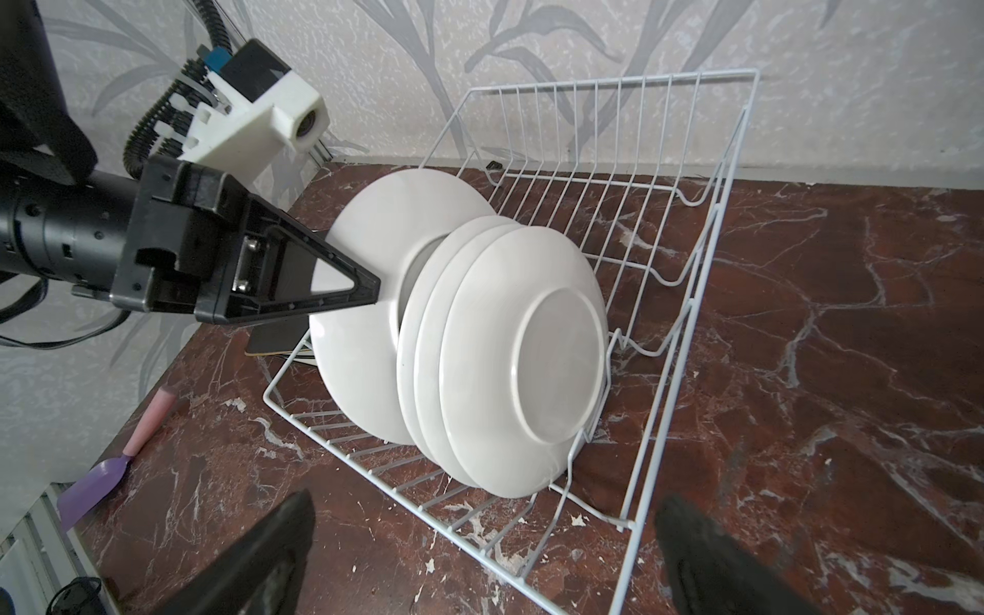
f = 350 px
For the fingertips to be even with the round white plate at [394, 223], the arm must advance 17.7cm.
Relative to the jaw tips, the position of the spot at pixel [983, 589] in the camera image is lower.
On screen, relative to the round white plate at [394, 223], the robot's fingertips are lower.
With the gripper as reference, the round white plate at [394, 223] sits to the left.
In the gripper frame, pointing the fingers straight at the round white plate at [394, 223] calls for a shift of 5.5cm to the left and 3.0cm up.
